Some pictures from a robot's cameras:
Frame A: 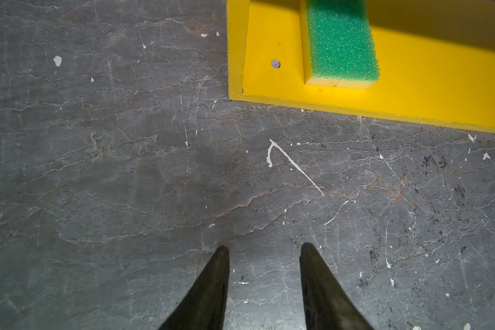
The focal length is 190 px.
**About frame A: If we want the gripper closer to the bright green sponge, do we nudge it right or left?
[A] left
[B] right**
B

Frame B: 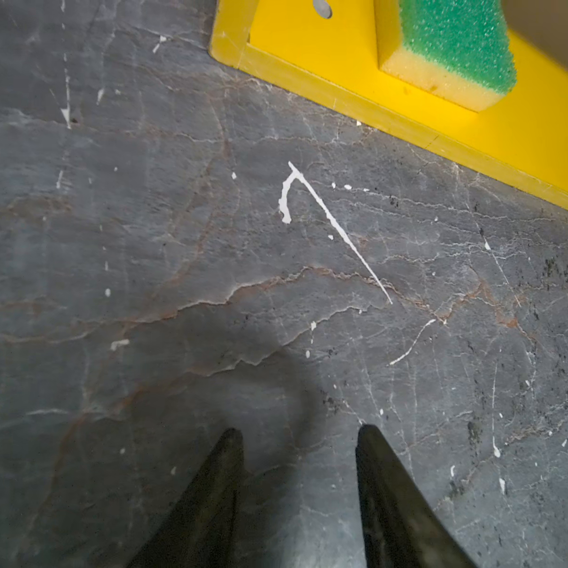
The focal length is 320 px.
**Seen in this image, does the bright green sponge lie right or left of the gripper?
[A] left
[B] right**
B

